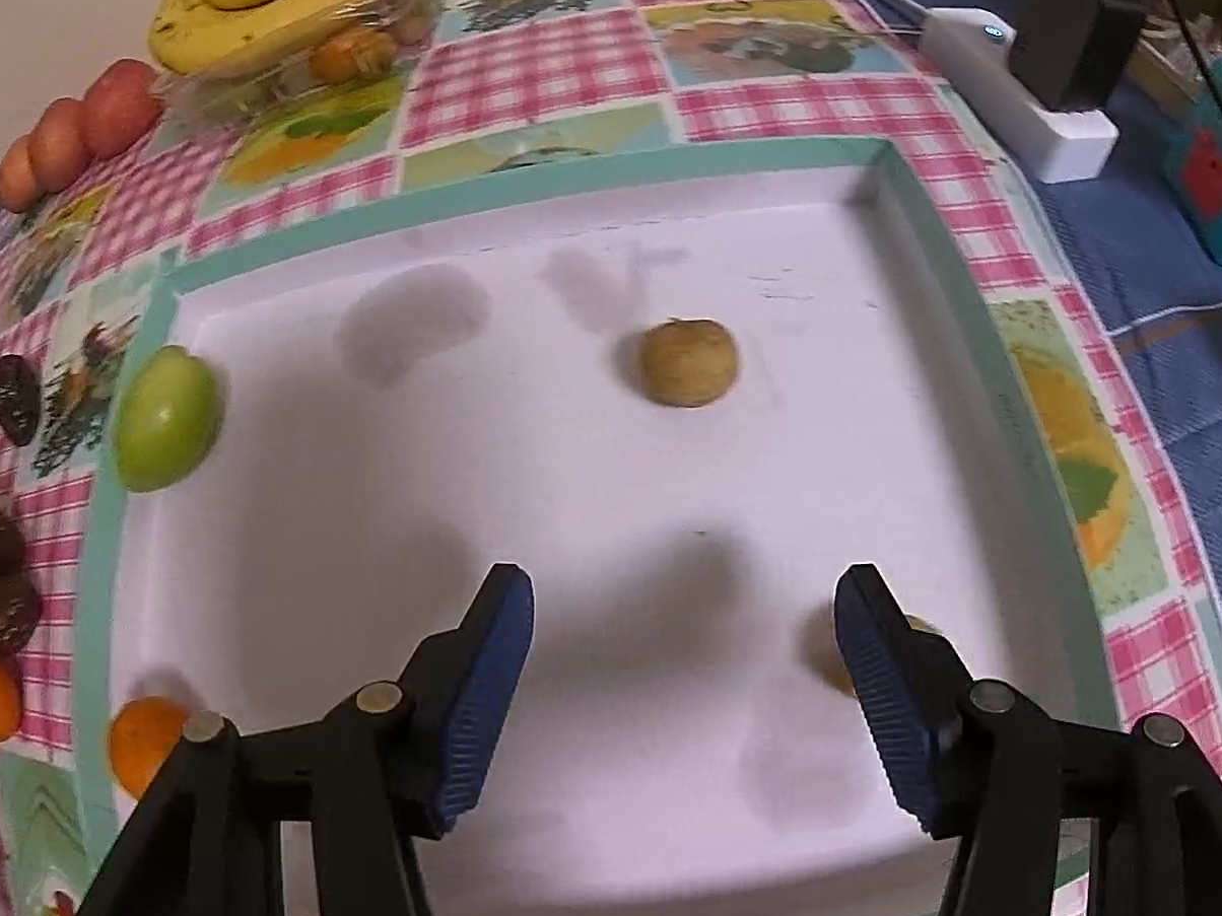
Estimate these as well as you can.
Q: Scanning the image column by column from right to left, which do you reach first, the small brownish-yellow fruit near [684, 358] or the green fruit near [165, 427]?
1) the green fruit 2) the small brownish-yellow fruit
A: 2
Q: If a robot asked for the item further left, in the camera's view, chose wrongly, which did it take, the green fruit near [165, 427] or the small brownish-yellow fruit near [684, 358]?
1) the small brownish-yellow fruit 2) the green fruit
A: 1
